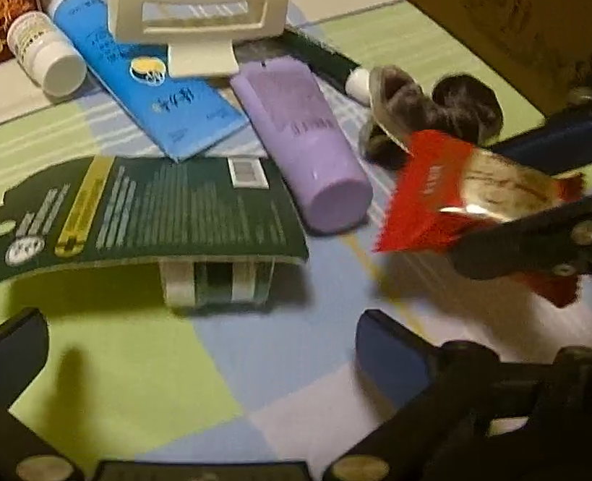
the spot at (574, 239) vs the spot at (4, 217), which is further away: the spot at (4, 217)
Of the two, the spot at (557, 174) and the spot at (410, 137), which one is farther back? the spot at (410, 137)
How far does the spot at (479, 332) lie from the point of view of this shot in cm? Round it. about 20 centimeters
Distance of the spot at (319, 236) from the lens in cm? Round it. about 22 centimeters
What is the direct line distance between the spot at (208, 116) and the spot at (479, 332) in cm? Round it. about 15 centimeters
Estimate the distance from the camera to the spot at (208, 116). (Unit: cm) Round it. about 24 centimeters
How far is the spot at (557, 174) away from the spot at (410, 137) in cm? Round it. about 7 centimeters
